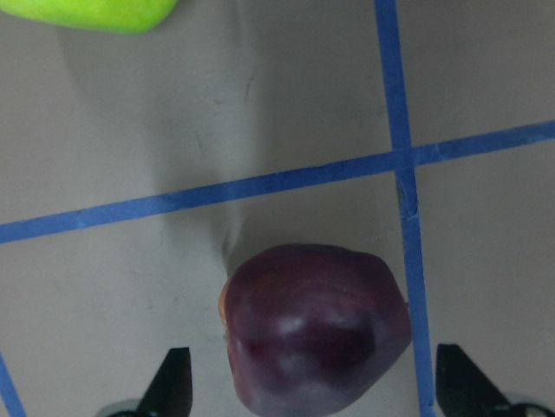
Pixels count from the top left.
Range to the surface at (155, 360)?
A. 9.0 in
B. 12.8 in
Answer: A
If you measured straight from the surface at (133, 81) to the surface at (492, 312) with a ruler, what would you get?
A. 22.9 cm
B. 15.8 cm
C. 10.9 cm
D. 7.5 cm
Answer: A
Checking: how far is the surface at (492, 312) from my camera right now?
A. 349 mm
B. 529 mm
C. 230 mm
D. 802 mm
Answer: C
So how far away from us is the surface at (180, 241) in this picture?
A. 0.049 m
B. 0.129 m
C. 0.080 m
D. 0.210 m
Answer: D
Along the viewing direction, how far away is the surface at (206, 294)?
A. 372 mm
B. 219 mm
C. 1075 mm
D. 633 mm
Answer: B
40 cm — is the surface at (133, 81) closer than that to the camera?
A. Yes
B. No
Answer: A
